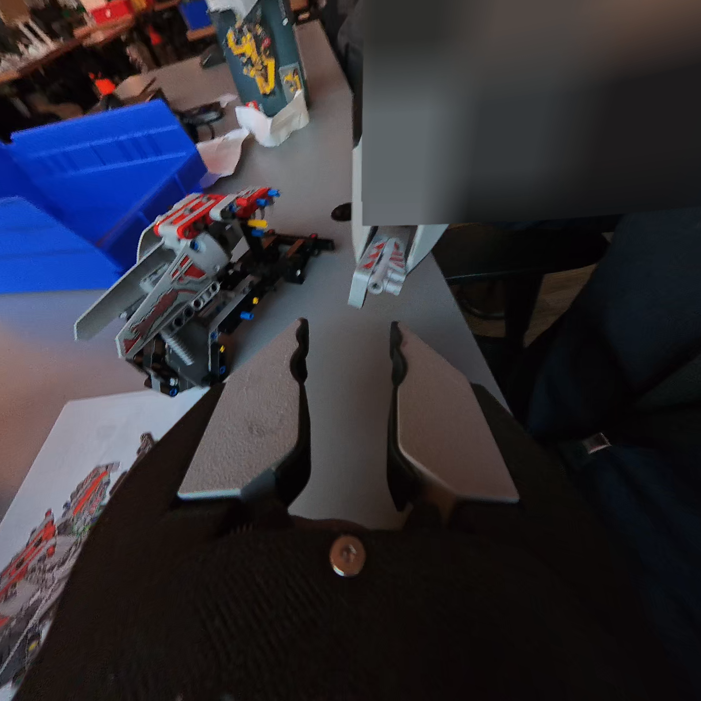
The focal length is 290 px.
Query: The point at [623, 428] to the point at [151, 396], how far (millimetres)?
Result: Around 306 millimetres
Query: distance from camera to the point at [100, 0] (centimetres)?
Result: Around 333 centimetres
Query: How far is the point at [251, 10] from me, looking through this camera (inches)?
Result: Around 18 inches
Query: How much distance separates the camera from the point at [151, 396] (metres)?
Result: Around 0.22 metres
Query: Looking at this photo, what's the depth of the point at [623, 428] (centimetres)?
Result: Around 16 centimetres
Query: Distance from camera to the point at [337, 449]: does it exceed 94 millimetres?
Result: Yep
